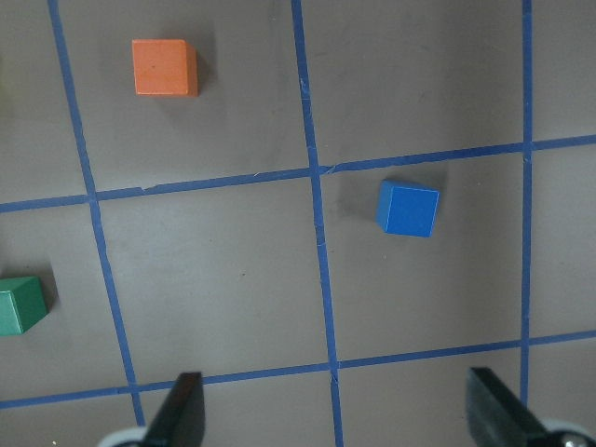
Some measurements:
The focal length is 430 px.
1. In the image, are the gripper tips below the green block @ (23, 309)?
yes
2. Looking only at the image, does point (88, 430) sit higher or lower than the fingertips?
lower
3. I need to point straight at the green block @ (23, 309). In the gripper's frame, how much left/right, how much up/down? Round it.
left by 12 inches, down by 3 inches
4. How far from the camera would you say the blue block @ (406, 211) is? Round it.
18 inches
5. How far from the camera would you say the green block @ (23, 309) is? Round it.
18 inches
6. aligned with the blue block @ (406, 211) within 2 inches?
no
